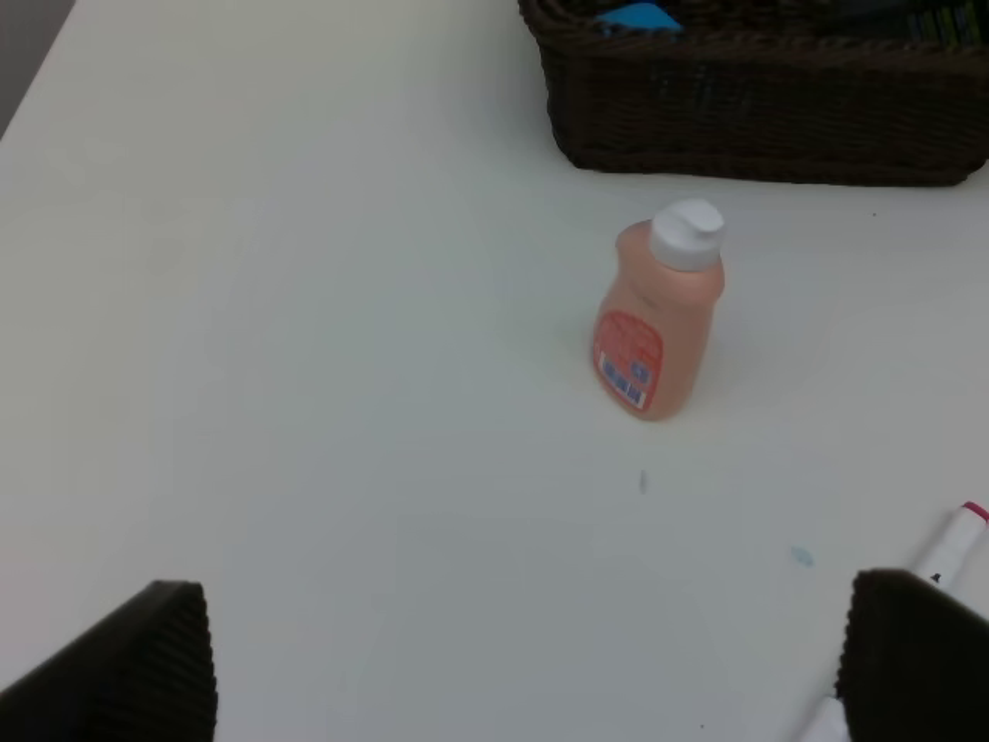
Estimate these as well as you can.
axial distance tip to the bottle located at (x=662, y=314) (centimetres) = 25
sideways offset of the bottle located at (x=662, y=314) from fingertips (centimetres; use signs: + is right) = +6
